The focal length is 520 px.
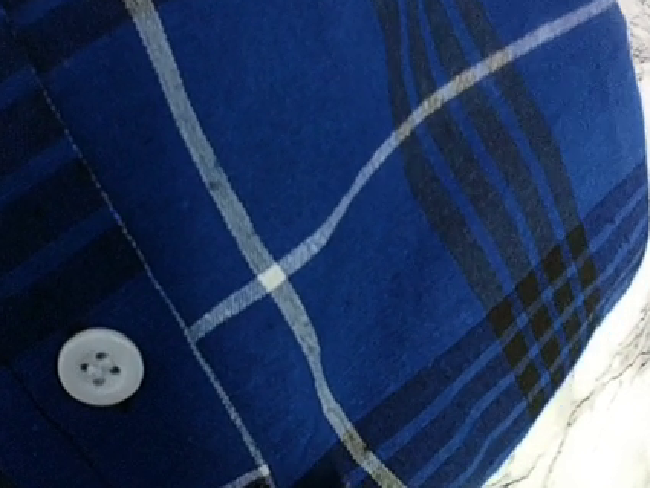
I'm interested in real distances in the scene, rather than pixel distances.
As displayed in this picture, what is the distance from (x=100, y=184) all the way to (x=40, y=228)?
0.011m

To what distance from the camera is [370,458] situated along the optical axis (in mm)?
111

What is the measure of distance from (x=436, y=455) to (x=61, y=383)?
0.095m

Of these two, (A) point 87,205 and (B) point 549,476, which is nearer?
(A) point 87,205

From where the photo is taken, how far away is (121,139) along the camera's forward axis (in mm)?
73

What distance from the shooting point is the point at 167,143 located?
7.7cm

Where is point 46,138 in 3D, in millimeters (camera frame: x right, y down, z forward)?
(-39, -15, 65)

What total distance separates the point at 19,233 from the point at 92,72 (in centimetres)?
2.6

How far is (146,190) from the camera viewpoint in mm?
75

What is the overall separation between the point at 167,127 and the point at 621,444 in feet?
0.733

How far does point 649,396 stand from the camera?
7.99 inches

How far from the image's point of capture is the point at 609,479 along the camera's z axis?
0.190 metres

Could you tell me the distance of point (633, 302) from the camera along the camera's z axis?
0.196 meters

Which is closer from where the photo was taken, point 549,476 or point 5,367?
point 5,367

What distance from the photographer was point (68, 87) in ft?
0.222

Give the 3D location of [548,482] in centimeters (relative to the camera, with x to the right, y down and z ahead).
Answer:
(8.6, 9.1, 17.1)

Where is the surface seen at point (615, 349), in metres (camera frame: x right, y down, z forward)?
(0.122, 0.044, 0.190)

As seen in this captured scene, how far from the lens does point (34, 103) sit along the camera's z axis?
6.4cm

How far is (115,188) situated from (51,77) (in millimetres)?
20
